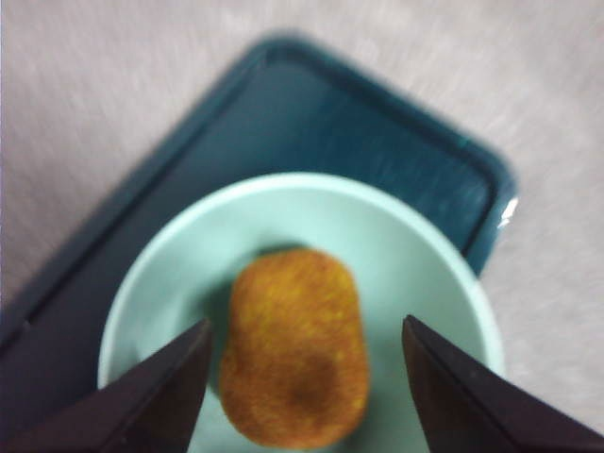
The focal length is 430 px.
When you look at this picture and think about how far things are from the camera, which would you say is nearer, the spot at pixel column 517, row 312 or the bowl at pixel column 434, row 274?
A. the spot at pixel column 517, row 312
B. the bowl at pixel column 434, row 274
B. the bowl at pixel column 434, row 274
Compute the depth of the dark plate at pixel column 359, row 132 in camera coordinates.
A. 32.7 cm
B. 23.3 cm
B. 23.3 cm
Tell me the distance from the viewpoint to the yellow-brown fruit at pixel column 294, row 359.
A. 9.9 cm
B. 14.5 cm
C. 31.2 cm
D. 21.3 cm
B. 14.5 cm
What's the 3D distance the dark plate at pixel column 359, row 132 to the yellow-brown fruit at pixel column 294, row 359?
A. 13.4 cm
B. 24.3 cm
A. 13.4 cm
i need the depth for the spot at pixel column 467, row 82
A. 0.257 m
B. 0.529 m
A. 0.257 m
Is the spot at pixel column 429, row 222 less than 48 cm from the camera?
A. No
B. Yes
B. Yes
